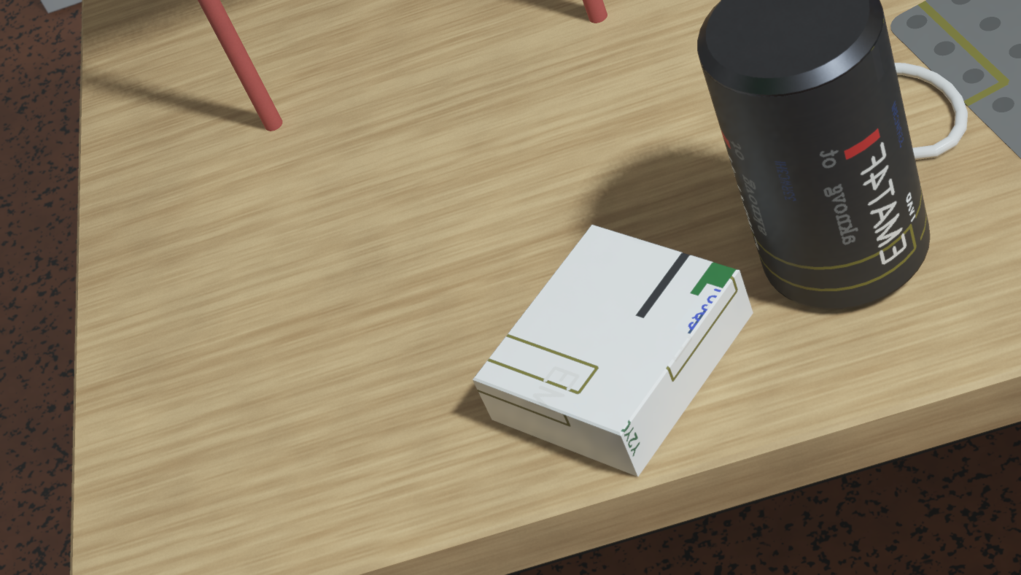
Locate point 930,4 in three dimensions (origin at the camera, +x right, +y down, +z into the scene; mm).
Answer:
(181, -122, 875)

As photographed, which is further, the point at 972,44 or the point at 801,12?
the point at 972,44

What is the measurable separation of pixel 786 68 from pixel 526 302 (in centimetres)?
18.0

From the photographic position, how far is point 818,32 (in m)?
0.70

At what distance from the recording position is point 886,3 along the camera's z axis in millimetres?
885

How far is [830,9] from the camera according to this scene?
707mm

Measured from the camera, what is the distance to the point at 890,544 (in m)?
1.81

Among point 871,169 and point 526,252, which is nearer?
point 871,169

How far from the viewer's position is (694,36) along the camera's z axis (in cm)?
90.8

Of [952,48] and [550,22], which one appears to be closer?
[952,48]

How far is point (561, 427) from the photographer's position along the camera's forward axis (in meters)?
0.76

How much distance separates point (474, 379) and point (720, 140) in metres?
0.17

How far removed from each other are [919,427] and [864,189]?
9.2 centimetres

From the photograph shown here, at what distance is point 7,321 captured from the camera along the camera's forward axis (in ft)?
7.77

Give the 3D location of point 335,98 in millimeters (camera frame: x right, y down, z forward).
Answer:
(-82, -89, 954)

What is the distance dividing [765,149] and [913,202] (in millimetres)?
73

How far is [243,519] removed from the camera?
0.80 metres
